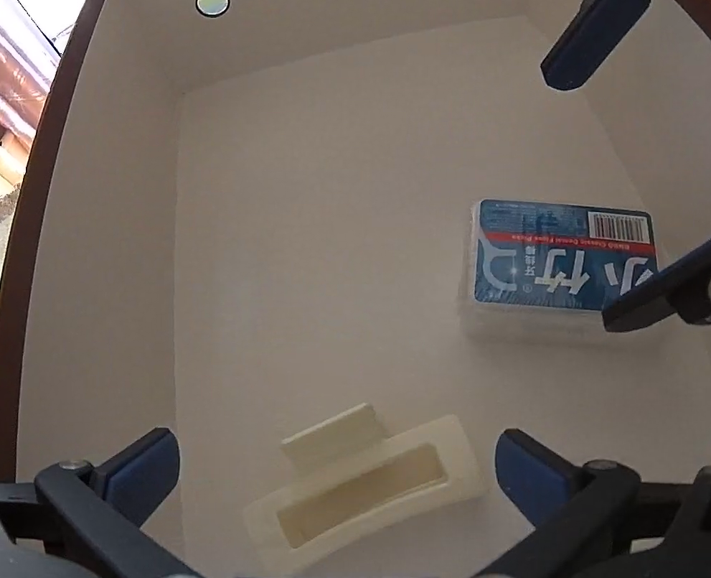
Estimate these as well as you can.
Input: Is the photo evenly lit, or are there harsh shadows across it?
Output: Mostly even, with soft shadows
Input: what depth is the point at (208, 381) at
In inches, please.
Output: 9.4 inches
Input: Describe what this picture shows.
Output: Dark gripper fingers reach into a pale, box-like space holding a blue-labelled pack of floss picks and a cream plastic piece with a rectangular recess.
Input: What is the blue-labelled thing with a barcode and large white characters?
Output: A pack of dental floss picks
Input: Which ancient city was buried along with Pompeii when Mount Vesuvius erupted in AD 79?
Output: Herculaneum
